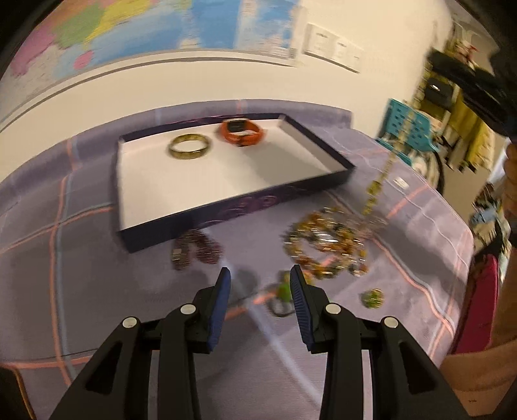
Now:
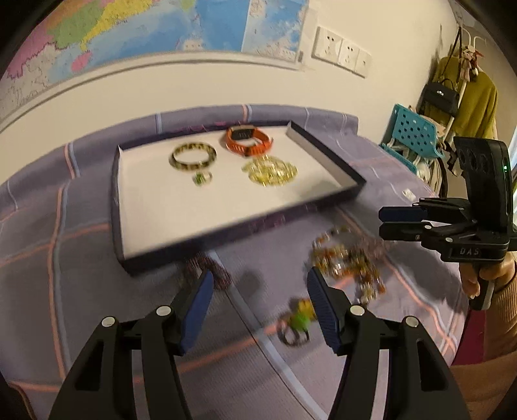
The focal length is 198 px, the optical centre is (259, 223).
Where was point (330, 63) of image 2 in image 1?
[323, 59]
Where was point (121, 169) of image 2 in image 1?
[122, 158]
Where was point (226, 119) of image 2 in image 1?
[221, 113]
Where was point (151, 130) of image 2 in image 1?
[150, 123]
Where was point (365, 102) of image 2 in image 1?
[359, 96]
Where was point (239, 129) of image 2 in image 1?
[233, 121]
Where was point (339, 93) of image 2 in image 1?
[332, 88]
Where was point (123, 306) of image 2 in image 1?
[122, 279]
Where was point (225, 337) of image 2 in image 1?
hidden
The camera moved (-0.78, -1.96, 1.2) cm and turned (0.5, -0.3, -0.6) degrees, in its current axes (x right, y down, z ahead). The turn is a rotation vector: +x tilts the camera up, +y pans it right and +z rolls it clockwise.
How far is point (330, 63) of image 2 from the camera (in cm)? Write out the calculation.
Match in image 1: (323, 59)
Lens distortion: too large to triangulate
Estimated depth ≈ 35.6 cm
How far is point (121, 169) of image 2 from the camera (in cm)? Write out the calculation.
Match in image 1: (122, 158)
Lens distortion: too large to triangulate
Estimated depth ≈ 20.5 cm
